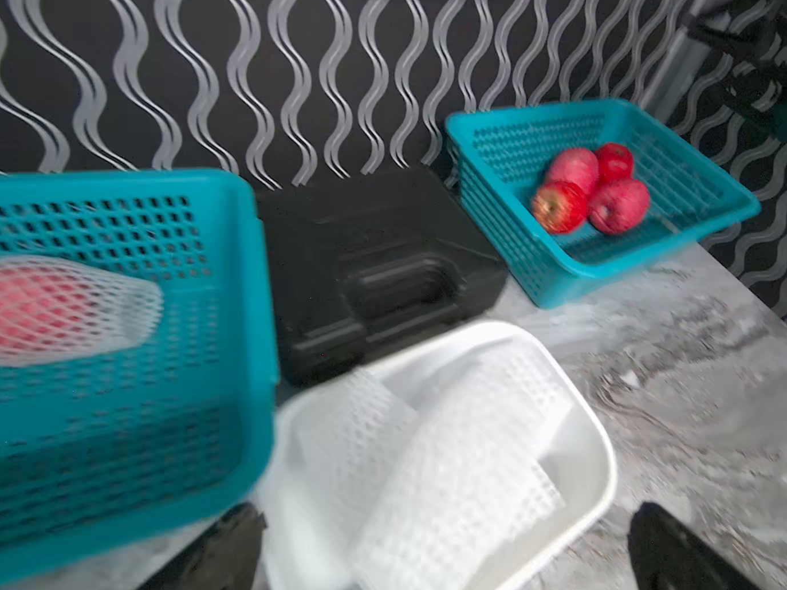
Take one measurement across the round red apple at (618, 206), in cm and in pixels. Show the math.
Real span ≈ 6.5 cm
Opposite edges: (607, 184), (630, 228)
Apparent span = √((630 - 607)² + (228 - 184)²) = 50 px
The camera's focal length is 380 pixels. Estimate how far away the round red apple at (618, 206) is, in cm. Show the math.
Distance from the camera = focal length · real span / apparent span = 380 · 6.5 / 50 = 49.4 cm
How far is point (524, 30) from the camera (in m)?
0.459
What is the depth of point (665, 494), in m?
0.352
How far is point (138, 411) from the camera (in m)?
0.300
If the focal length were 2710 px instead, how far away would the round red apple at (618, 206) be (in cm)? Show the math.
Distance from the camera = focal length · real span / apparent span = 2710 · 6.5 / 50 = 352.3 cm
